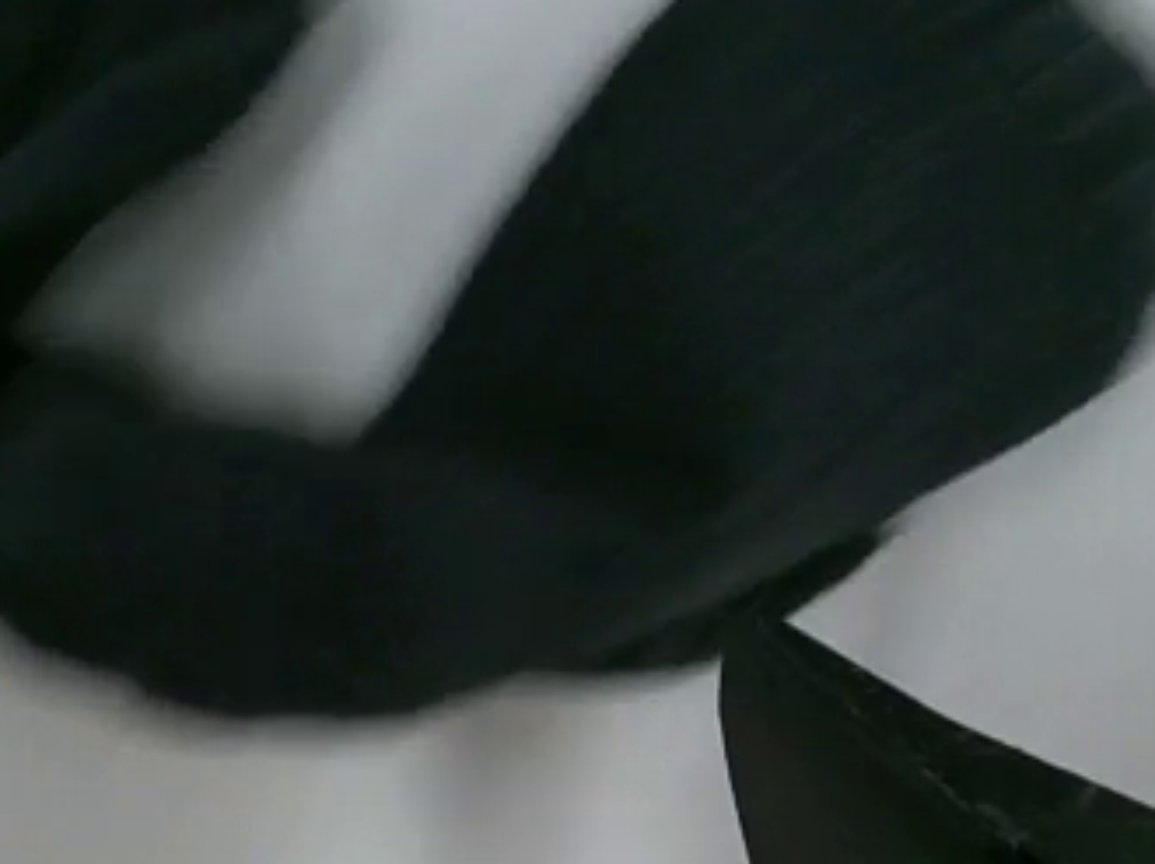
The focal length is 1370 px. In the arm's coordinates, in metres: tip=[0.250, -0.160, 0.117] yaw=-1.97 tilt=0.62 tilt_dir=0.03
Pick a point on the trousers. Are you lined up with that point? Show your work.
Trousers: at (421, 480)
Going straight down, the gripper lands at: (515, 422)
Gap right in the picture ≈ -0.015 m
Gap up in the picture ≈ -0.011 m
Picture right, in the arm's axes = (cos(yaw), sin(yaw)) = (cos(-1.97), sin(-1.97)) = (-0.389, -0.921)
Picture up, in the arm's axes = (-sin(yaw), cos(yaw)) = (0.921, -0.389)
Move = gap right * picture right + gap up * picture up = -0.015 * (-0.389, -0.921) + (-0.011) * (0.921, -0.389) = (-0.004, 0.018) m
Target = tip + move = (0.250, -0.160) + (-0.004, 0.018) = (0.246, -0.142) m
Length of the move = sqrt((-0.004)^2 + 0.018^2) = 0.018 m
Lined up (within 0.02 m)? 0.018 < 0.02, so yes
